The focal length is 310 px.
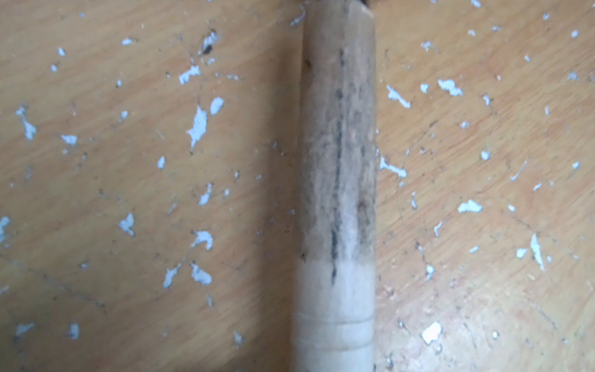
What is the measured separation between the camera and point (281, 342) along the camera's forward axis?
4.07 inches

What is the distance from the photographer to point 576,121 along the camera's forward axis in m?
0.133

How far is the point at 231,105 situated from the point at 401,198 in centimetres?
7.5

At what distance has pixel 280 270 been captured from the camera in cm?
11.0

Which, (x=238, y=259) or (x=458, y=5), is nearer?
(x=238, y=259)

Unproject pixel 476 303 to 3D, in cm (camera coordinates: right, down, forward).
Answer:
(7.0, 4.3, 11.0)

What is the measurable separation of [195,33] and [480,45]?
123 mm

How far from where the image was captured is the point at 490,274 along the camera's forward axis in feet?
0.371

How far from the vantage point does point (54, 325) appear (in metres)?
0.103

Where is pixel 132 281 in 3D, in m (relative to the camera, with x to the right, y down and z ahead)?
(-0.056, 0.031, 0.107)

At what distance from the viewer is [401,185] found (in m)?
0.121

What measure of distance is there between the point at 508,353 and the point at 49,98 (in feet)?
0.629

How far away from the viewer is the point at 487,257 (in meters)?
0.115

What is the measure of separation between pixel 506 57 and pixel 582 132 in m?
0.047

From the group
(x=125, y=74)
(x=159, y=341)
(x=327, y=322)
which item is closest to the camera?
(x=327, y=322)

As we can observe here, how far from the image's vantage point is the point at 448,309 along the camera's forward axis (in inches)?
4.28

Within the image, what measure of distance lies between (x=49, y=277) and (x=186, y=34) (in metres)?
0.096

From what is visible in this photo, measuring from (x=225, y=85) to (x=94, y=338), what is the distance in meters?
0.095

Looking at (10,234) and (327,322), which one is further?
(10,234)

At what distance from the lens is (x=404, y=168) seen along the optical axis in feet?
0.403

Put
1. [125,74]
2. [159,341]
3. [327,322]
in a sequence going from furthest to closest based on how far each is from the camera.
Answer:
[125,74] → [159,341] → [327,322]

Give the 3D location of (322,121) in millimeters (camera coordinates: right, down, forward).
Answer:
(8, -17, 93)

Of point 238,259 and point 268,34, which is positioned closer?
point 238,259
